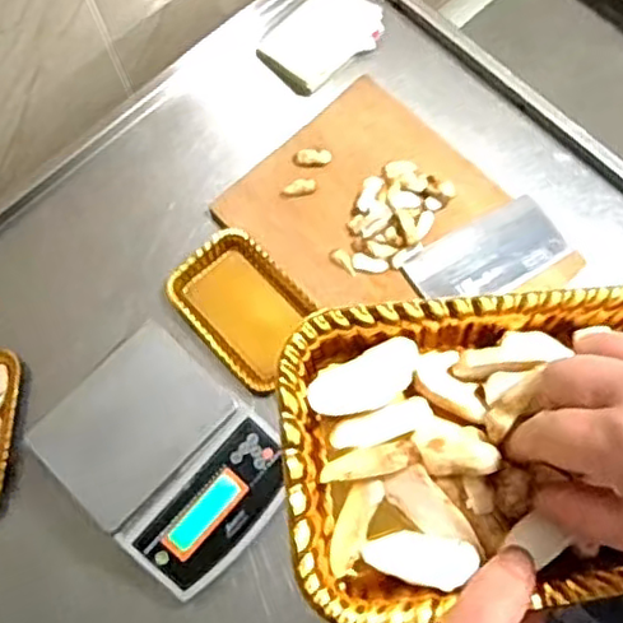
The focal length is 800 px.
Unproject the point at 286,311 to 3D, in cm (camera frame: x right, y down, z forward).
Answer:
(-3.0, 0.0, 93.2)

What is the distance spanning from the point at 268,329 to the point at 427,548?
62.4 cm

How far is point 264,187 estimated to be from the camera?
0.965 metres

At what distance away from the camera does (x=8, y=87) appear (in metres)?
0.907

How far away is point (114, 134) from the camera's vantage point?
3.397 ft

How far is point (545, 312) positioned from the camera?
0.347m

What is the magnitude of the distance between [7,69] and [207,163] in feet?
0.826

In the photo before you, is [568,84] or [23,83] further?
[568,84]

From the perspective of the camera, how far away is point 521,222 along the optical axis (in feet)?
3.078

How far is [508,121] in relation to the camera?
40.27 inches

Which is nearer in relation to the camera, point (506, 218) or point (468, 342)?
point (468, 342)

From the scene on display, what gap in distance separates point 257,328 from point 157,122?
313 mm

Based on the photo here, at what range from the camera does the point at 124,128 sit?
3.393 ft

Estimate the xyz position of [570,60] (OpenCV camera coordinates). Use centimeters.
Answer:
(51.8, -50.2, 156.9)

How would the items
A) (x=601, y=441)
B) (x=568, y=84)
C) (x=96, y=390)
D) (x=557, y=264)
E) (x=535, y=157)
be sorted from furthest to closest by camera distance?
1. (x=568, y=84)
2. (x=535, y=157)
3. (x=557, y=264)
4. (x=96, y=390)
5. (x=601, y=441)

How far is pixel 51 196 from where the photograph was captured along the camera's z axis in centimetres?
100.7

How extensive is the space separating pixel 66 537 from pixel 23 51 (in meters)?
0.537

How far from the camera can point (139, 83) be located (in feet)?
3.450

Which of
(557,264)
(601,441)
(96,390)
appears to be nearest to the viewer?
(601,441)

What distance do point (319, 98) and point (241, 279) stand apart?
0.266 meters

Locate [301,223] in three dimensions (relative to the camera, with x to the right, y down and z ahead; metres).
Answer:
(-0.012, -0.105, 0.947)

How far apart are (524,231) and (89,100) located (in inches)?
22.56

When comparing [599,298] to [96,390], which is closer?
[599,298]
